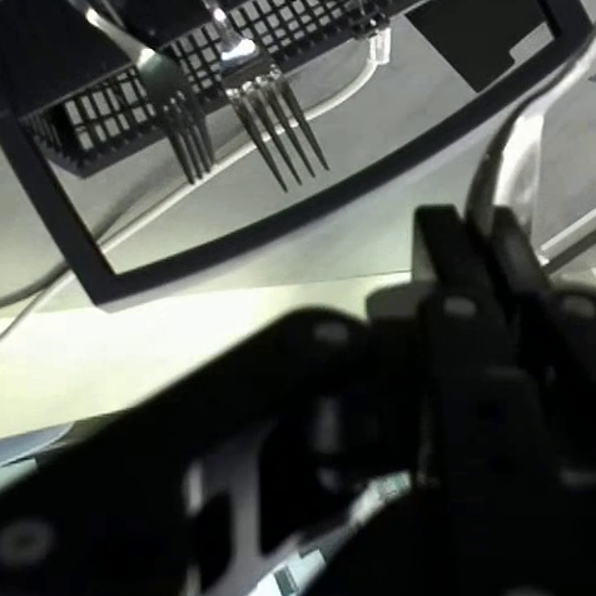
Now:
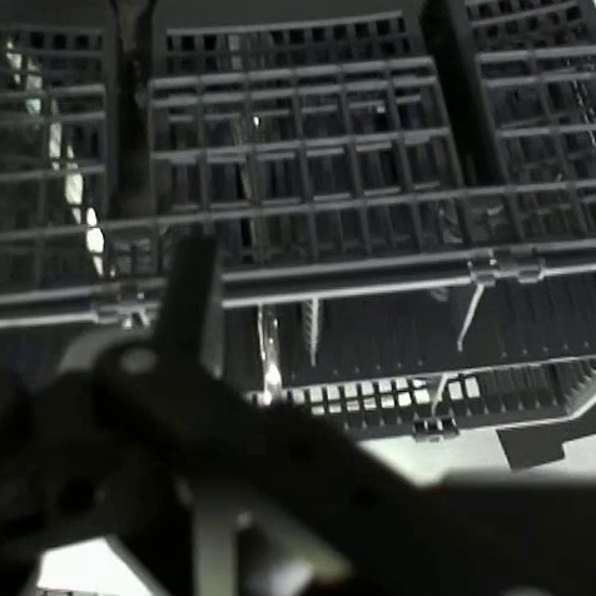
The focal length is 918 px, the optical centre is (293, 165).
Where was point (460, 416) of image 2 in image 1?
[385, 7]
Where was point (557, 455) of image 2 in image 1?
[509, 64]
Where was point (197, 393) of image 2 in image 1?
on the gripper
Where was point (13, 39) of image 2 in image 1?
out of view
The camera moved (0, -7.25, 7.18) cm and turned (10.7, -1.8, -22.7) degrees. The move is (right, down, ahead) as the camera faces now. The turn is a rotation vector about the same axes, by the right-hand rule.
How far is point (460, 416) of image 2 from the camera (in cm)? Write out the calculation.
Match in image 1: (385, 7)
Lens distortion: small
Without the rotation = (385, 7) rotated by (-10.7, 1.8, 22.7) degrees = (433, 228)
Parallax in y = 228 - 416 = -188 px
Pixels from centre = 228 - 165 = 63 px
Depth = (focal length * move down - pixels from centre * move ahead) / parallax = (918 * (-7.25) - 63 * 7.18) / (-188) = (-6655.5 - 452.34) / (-188) = -7107.84 / (-188) = 37.8 cm
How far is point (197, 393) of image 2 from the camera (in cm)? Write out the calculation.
Match in image 1: it moves with the camera, so can't triangulate
Depth by eye ≈ 10.7 cm
